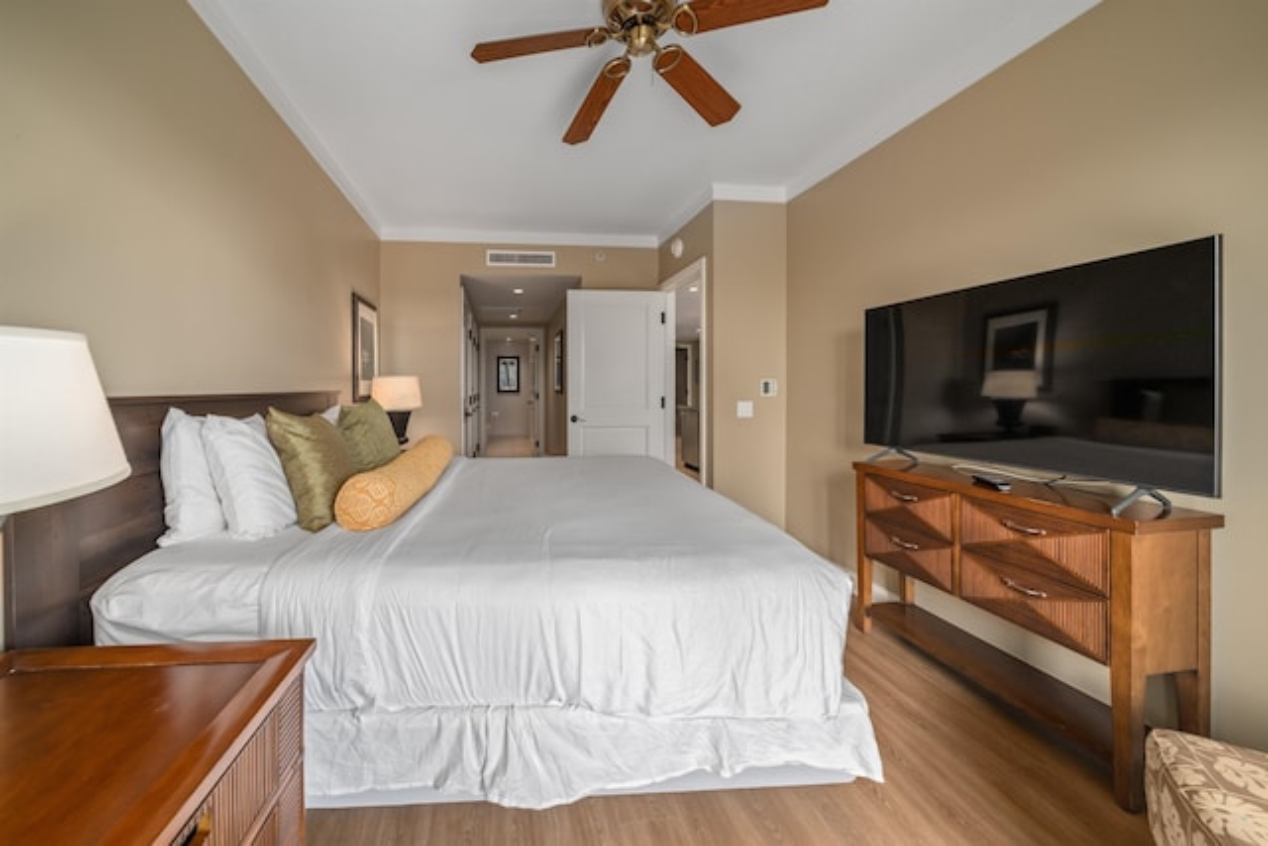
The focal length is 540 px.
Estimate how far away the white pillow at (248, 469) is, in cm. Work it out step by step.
Opposite edges: (230, 417), (265, 537)
Physical size ≈ 38.1 cm
Size in the image = √((265 − 230)² + (537 − 417)²) = 125 px
Distance from the camera = focal length × physical size / size in the image = 540 × 38.1 / 125 = 164.6 cm
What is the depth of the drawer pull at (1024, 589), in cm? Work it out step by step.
Opposite edges: (999, 579), (1047, 597)
Physical size ≈ 16.9 cm
Size in the image = √((1047 − 999)² + (597 − 579)²) = 51 px
Distance from the camera = focal length × physical size / size in the image = 540 × 16.9 / 51 = 178.9 cm
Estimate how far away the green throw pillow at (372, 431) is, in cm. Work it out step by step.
Opposite edges: (354, 403), (382, 466)
Physical size ≈ 31.2 cm
Size in the image = √((382 − 354)² + (466 − 403)²) = 69 px
Distance from the camera = focal length × physical size / size in the image = 540 × 31.2 / 69 = 244.2 cm
